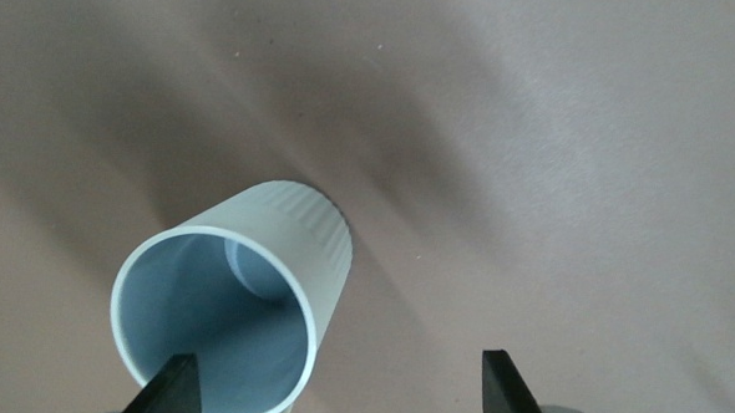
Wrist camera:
| claw tip to the cup distance (centimetres) | 11.7 |
